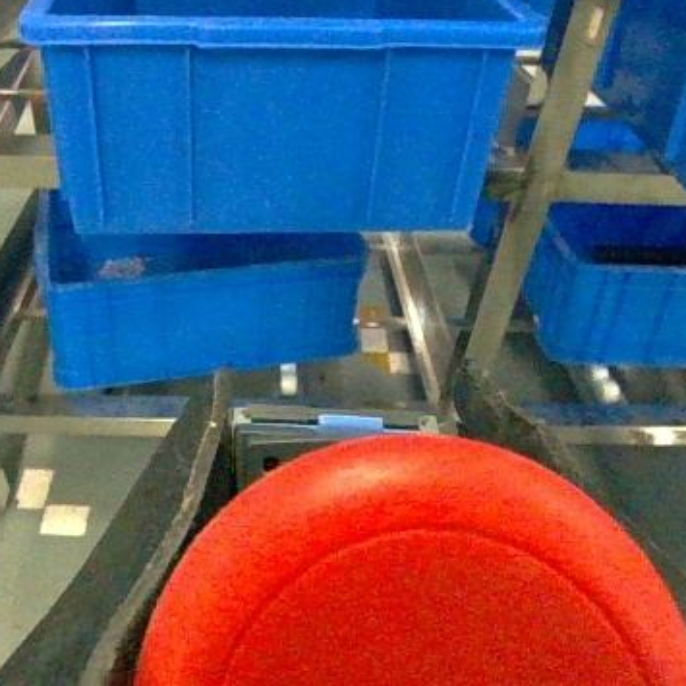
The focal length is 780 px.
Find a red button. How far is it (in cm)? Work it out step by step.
Position in the image: (426, 590)
Opposite edges: (180, 559), (648, 559)
Span in the image = 648 - 180 = 468 px
Physical span ≈ 3.8 cm
Distance = focal length · physical span / span in the image = 780 · 3.8 / 468 = 6.3 cm
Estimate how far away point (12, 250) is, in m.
1.242
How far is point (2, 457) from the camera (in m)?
1.255
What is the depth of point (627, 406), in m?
1.030
